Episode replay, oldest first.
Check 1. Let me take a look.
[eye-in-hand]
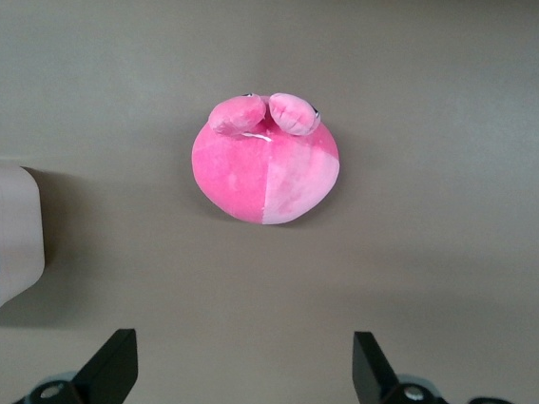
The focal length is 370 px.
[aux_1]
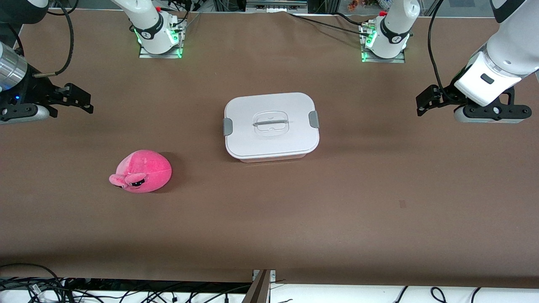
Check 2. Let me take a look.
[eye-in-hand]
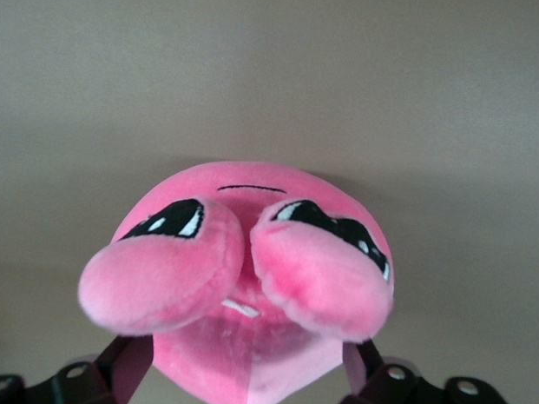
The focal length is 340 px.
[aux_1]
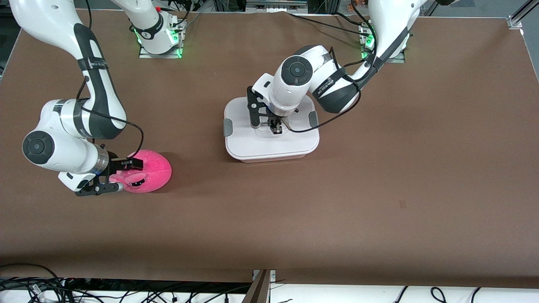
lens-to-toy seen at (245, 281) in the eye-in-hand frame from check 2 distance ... 15 cm
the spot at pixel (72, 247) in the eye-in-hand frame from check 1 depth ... 55 cm
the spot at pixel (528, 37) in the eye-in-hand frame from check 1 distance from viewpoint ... 48 cm
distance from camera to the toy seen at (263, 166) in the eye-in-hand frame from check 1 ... 41 cm
